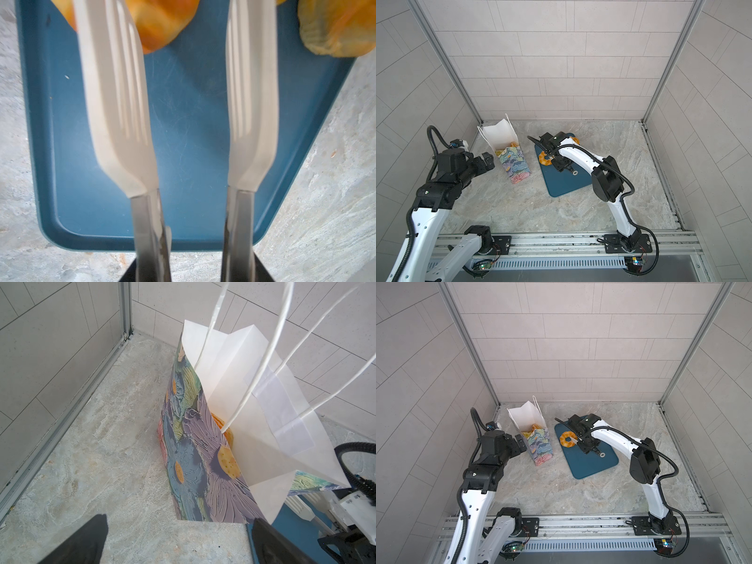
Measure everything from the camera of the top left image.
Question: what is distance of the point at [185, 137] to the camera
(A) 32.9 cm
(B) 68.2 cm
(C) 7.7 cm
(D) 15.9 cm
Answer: D

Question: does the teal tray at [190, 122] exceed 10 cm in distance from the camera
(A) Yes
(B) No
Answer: A

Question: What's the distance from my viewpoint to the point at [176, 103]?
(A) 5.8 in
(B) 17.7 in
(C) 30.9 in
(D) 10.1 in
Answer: A

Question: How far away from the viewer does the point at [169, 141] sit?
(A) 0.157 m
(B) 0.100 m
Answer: A

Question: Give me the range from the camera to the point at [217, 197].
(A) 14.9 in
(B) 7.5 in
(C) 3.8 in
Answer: B

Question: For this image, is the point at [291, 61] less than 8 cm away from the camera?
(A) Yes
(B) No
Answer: B

